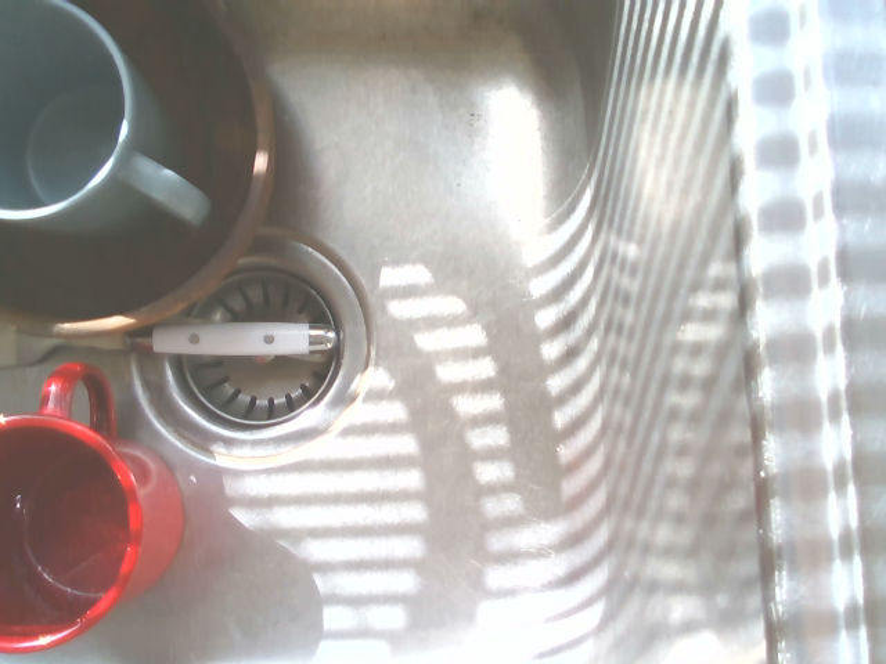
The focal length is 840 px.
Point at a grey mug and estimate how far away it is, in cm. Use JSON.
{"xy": [68, 118], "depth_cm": 40.6}
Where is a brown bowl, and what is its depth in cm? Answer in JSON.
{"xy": [236, 180], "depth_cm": 38.3}
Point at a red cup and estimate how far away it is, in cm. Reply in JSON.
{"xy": [68, 531], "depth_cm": 40.2}
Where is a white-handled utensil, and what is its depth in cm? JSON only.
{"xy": [236, 338], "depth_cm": 40.2}
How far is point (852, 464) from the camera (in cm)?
20.5
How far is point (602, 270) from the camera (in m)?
0.389
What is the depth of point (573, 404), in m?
0.400
